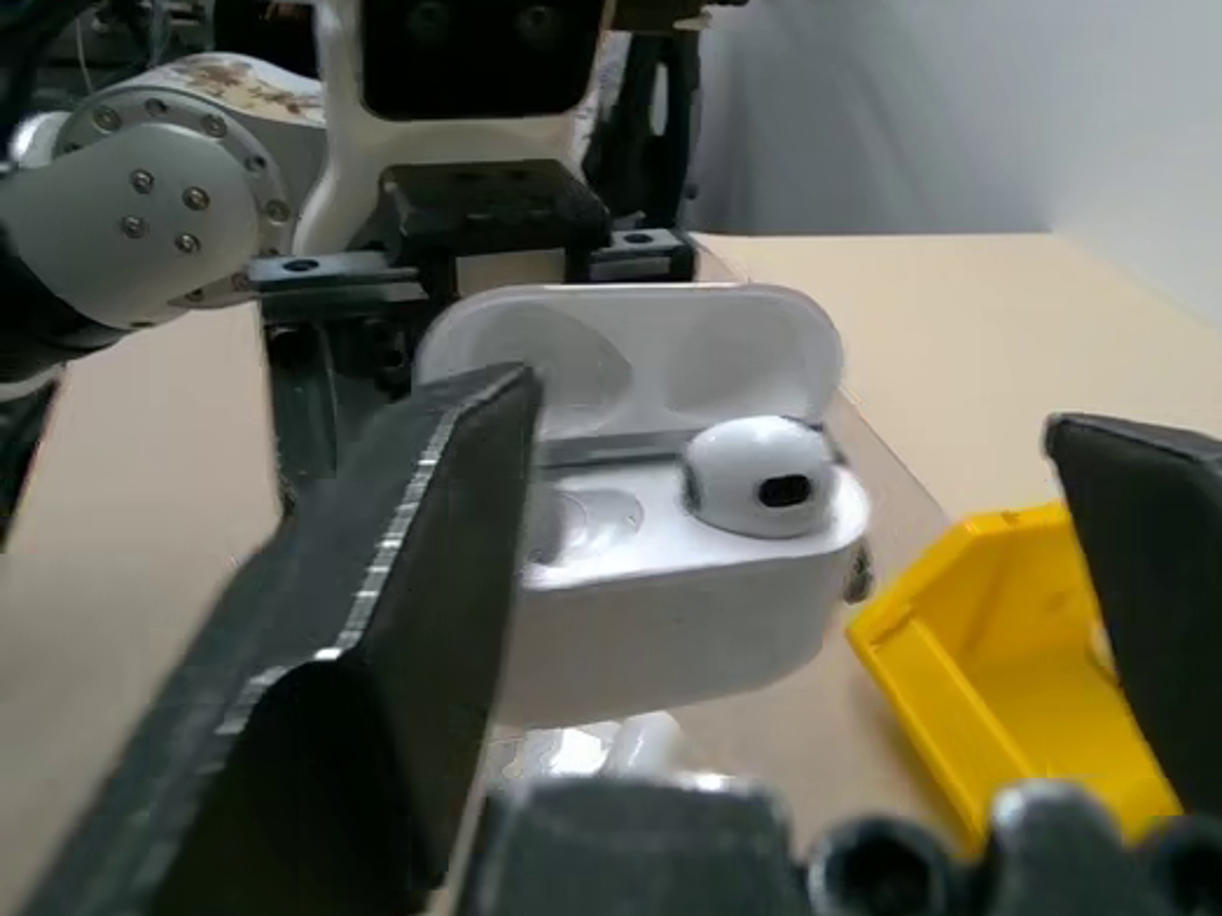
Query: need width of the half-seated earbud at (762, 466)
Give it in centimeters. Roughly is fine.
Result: 2 centimeters.
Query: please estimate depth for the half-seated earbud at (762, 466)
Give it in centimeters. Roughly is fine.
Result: 11 centimeters.
